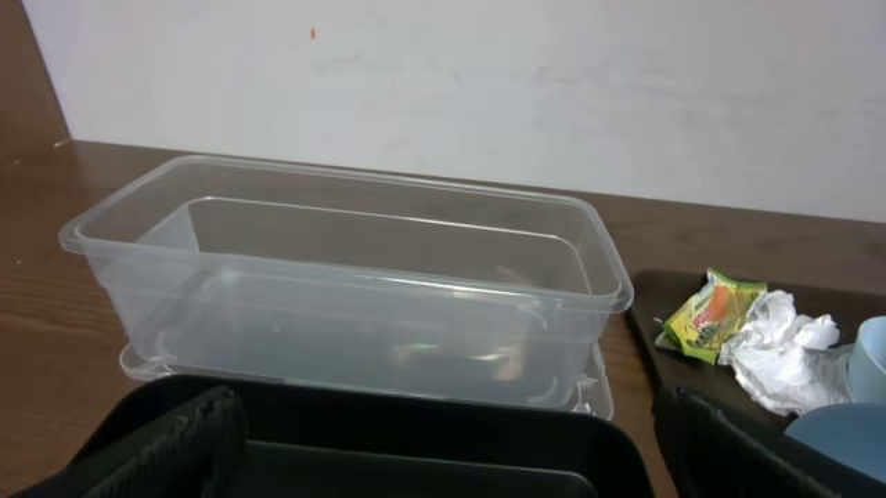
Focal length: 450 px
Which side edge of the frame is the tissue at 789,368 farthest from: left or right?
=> left
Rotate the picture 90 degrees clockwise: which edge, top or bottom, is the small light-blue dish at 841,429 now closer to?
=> bottom
